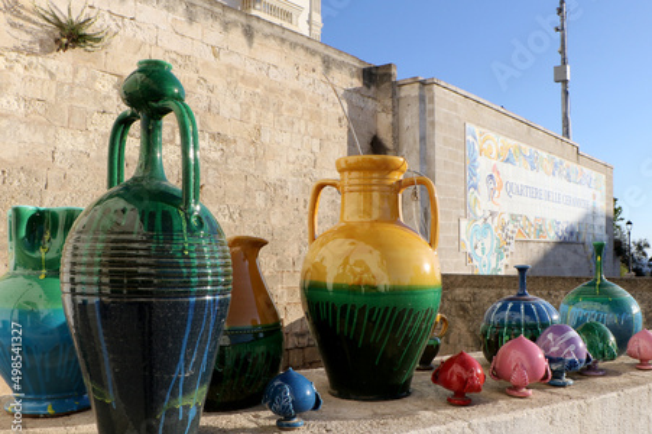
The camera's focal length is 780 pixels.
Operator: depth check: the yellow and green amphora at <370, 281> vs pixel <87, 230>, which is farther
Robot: The yellow and green amphora at <370, 281>
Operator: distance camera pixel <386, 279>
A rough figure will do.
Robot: About 1.7 metres
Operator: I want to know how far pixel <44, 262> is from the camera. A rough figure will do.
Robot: About 1.6 metres
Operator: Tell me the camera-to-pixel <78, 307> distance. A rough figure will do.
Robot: About 1.3 metres
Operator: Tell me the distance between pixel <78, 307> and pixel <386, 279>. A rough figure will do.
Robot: About 0.6 metres
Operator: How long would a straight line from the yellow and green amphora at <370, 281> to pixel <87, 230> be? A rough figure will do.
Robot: About 0.6 metres
